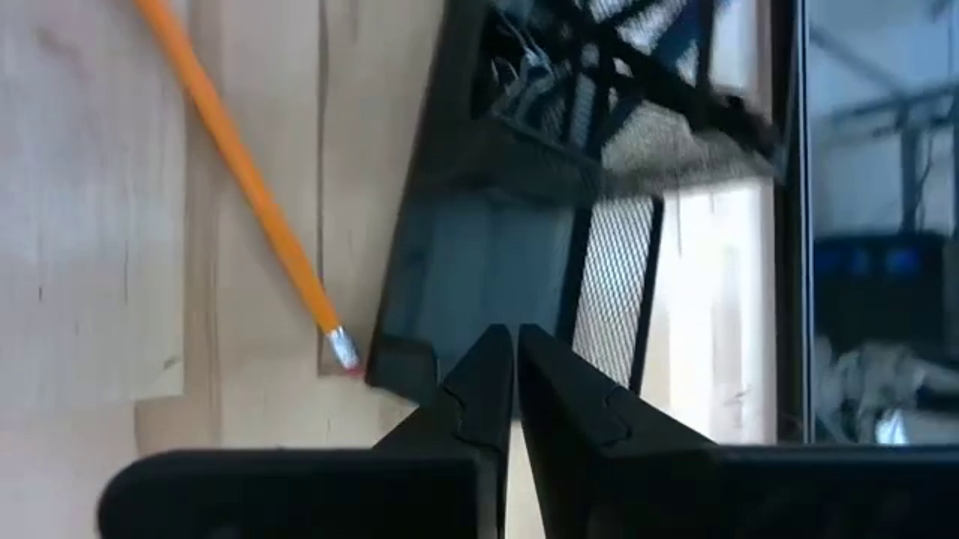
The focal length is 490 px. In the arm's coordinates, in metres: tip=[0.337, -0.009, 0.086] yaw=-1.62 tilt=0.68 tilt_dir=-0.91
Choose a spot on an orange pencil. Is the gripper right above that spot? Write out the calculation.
Orange pencil: at (294, 264)
Spot straight below the gripper: (360, 327)
Error right in the image ≈ -0.029 m
Error up in the image ≈ 0.025 m
Image right, in the arm's axes = (cos(yaw), sin(yaw)) = (cos(-1.62), sin(-1.62)) = (-0.049, -0.999)
Image up, in the arm's axes = (-sin(yaw), cos(yaw)) = (0.999, -0.049)
Move = error right × image right + error up × image up = -0.029 × (-0.049, -0.999) + 0.025 × (0.999, -0.049) = (0.026, 0.028) m
New position = tip + move = (0.337, -0.009) + (0.026, 0.028) = (0.363, 0.019) m
Length of the move = √(0.026² + 0.028²) = 0.038 m
Lined up (within 0.02 m)? 0.038 ≥ 0.02, so no
